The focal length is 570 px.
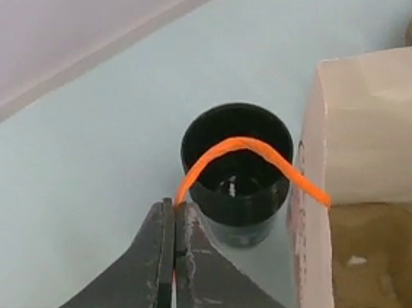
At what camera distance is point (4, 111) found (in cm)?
68.4

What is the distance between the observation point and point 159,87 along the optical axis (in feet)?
2.20

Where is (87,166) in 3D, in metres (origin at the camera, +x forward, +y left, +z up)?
(0.625, 0.131, -0.013)

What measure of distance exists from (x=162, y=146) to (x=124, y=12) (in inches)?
7.57

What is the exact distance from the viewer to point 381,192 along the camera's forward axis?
0.38m

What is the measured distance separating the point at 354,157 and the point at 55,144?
40.4cm

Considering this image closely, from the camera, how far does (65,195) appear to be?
609 millimetres

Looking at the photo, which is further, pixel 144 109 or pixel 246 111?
pixel 144 109

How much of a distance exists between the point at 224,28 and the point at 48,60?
221 mm

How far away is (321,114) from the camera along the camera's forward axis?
25.3 cm

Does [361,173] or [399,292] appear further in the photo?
[399,292]

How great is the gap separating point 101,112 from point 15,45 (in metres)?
0.12

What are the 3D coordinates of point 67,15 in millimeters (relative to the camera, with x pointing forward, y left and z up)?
(654, 161, 162)

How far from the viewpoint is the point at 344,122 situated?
0.29 metres

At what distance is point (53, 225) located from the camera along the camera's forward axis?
1.940ft

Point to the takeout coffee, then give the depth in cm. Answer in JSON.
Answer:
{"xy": [238, 182], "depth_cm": 53.7}

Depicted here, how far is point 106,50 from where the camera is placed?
0.72 meters

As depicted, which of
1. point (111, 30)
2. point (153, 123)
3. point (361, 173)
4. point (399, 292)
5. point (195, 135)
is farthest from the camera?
point (111, 30)
